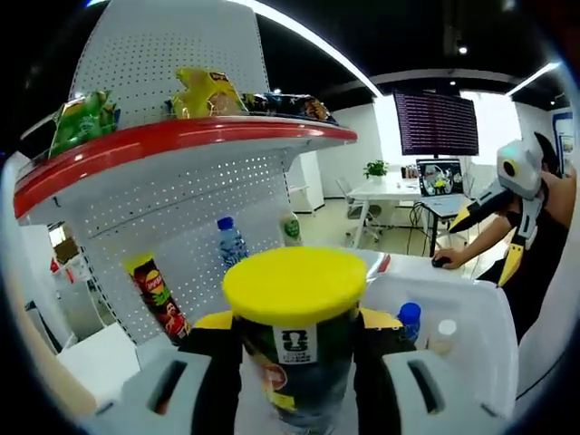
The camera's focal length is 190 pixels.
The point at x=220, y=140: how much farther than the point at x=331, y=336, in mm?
127
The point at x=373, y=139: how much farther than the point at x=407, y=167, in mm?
1319
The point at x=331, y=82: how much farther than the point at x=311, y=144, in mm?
2623
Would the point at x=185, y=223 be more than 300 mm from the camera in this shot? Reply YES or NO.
YES
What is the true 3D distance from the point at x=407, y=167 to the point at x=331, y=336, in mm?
3447
